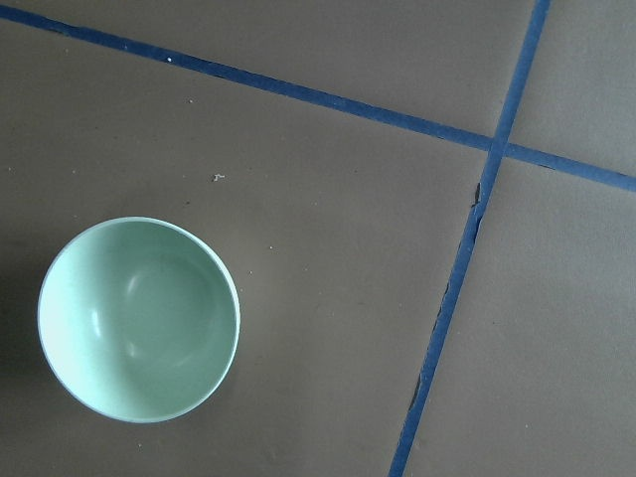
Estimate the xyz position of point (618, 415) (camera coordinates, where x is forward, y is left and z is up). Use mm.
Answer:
(336, -220, -131)

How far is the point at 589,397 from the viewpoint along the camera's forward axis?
33.6 cm

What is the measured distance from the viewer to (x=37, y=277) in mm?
359

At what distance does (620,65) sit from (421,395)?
0.276 metres

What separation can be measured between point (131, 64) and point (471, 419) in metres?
0.368

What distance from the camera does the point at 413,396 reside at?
0.344 meters

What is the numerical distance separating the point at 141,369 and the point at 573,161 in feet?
1.143

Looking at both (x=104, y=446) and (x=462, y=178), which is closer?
(x=462, y=178)

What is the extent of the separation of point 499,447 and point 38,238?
0.386 meters

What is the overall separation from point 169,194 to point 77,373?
141 mm

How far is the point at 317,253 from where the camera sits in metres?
0.344

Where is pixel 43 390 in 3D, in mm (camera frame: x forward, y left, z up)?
(362, 218, -121)

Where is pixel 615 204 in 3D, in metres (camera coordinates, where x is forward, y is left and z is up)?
(0.328, -0.212, 0.024)

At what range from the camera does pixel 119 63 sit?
0.346 meters

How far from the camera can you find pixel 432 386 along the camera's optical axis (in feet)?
1.124

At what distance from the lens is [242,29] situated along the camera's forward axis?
339 mm

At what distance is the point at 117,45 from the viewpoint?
345mm

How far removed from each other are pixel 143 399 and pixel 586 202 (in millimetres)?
343

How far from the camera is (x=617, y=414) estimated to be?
0.336m

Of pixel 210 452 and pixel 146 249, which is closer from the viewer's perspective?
pixel 146 249
